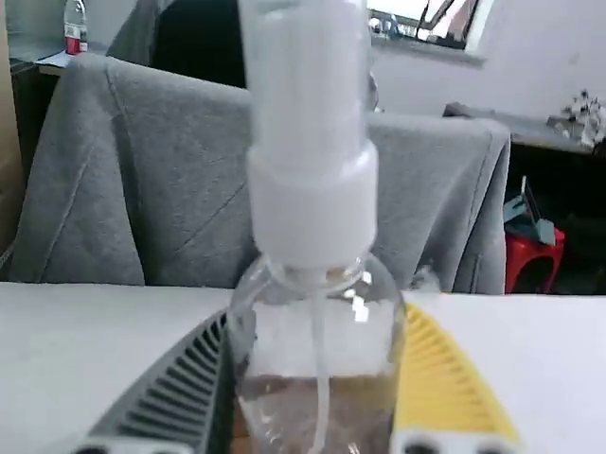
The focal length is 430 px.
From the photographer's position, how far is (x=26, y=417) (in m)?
0.278

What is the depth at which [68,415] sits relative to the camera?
0.285 metres

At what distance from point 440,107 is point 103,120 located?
6.652ft

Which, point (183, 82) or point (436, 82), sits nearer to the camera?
point (183, 82)

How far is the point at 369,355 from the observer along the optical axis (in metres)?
0.090

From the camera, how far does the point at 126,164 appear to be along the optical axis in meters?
0.391

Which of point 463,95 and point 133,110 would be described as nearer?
point 133,110

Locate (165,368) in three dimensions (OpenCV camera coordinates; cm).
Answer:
(-3.0, 3.0, 9.2)

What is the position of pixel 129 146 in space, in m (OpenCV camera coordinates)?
(-0.156, -0.074, 0.383)

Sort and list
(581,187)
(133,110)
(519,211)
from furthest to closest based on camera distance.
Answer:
(581,187) > (519,211) > (133,110)

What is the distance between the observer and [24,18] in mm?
1155

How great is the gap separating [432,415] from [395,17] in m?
2.162

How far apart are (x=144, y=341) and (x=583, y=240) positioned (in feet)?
5.485

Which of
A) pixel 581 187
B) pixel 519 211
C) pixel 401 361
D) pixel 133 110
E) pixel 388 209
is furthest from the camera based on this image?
pixel 581 187

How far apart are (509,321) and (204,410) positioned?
1.511ft

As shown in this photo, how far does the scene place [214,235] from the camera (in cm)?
42.5

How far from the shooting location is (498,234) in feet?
1.700

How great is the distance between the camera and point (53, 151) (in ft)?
1.248

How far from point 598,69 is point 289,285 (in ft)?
8.434

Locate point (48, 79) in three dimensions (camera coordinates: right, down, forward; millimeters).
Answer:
(-769, -448, 1291)

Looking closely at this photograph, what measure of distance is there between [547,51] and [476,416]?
95.39 inches

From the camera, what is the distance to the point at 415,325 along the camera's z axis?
4.24 inches
